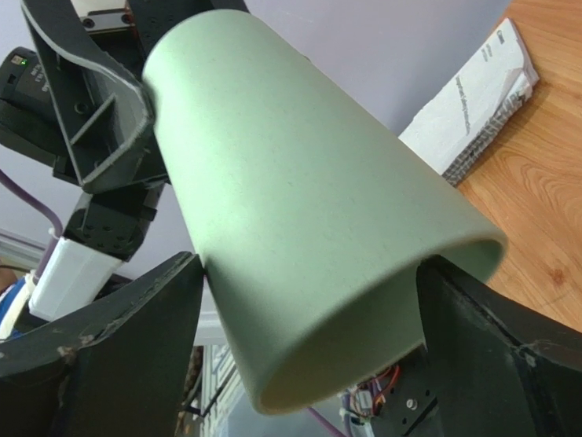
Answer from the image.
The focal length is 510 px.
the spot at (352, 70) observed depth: 74.6 centimetres
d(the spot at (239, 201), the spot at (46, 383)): 7.9 centimetres
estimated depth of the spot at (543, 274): 43.0 centimetres
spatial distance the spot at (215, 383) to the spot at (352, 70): 71.9 centimetres
